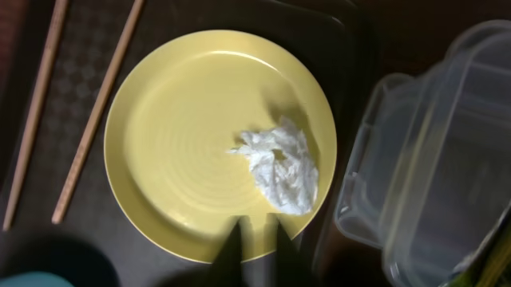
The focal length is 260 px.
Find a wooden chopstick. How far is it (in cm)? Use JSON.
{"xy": [85, 140], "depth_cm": 23.1}
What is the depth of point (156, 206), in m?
0.227
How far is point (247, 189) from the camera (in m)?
0.223
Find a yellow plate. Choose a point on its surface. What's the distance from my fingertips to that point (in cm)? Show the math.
Where the fingertips would meet: at (252, 237), depth: about 9.5 cm
Yellow plate: at (213, 87), depth: about 22.4 cm
Ahead = object depth - fingertip depth = 22.4 - 9.5 = 12.9 cm
Right of the fingertips: about -3.4 cm
Down from the fingertips: about -8.2 cm
Distance = sqrt(ahead^2 + right^2 + down^2) = sqrt(12.9^2 + (-3.4)^2 + (-8.2)^2) = 15.7 cm
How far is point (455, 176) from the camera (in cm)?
20.9
